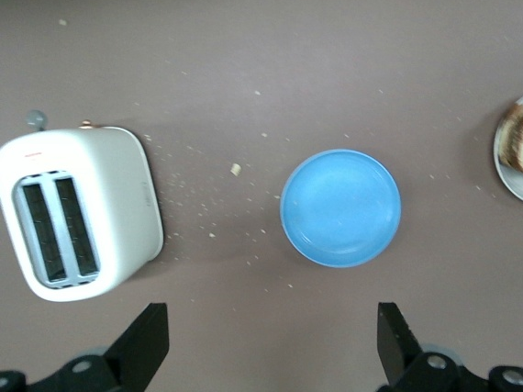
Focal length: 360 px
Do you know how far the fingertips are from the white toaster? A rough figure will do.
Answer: around 0.40 metres
